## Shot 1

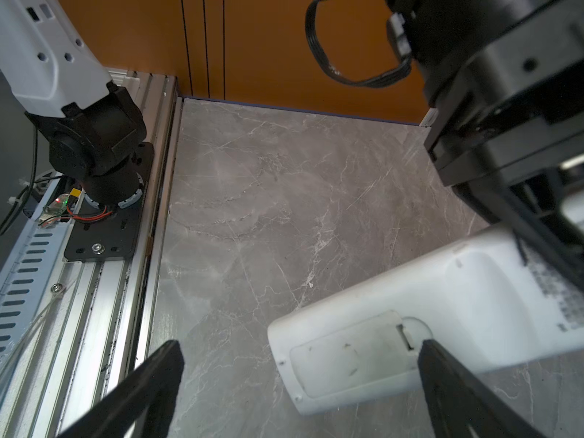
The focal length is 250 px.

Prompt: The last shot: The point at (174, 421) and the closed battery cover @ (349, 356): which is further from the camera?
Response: The point at (174, 421).

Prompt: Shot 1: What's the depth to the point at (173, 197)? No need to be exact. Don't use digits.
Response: Thirty-nine centimetres.

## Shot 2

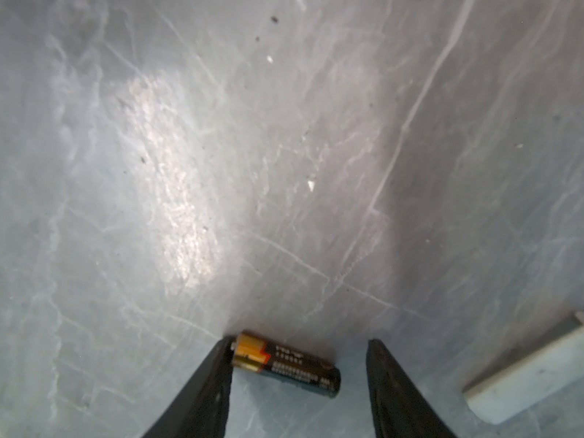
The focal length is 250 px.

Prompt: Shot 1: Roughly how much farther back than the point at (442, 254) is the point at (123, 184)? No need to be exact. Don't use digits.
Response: Twenty-three centimetres.

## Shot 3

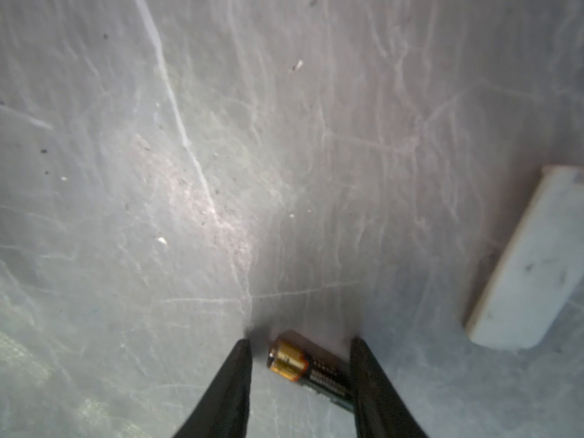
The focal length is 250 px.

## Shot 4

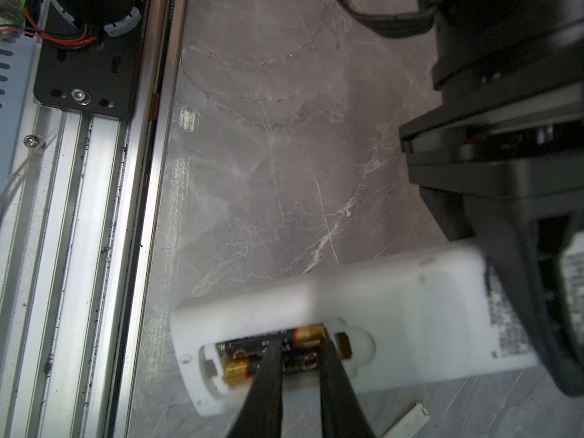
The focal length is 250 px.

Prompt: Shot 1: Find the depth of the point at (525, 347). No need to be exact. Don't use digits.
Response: Nine centimetres.

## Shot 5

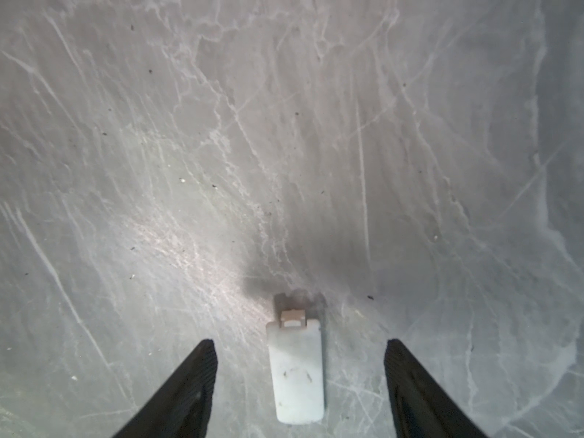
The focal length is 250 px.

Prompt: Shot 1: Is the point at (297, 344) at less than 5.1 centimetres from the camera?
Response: Nope.

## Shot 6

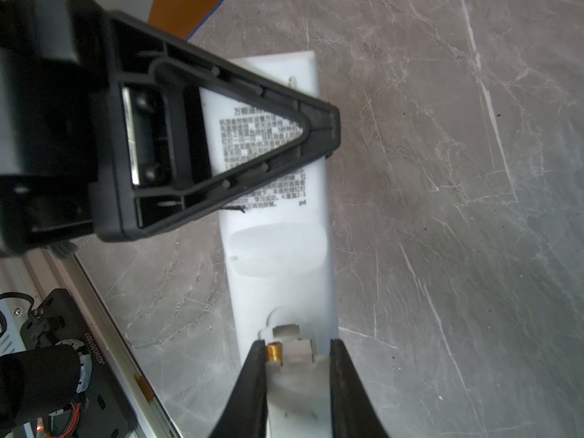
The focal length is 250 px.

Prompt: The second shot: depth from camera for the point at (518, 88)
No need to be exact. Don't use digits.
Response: Seven centimetres.

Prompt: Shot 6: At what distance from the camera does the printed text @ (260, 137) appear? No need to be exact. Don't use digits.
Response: Ten centimetres.

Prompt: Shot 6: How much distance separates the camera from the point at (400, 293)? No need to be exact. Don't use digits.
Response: Twenty-three centimetres.

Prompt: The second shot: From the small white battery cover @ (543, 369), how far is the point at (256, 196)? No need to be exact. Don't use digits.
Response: Thirteen centimetres.

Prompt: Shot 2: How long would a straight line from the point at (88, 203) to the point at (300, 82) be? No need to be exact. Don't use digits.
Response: Eight centimetres.

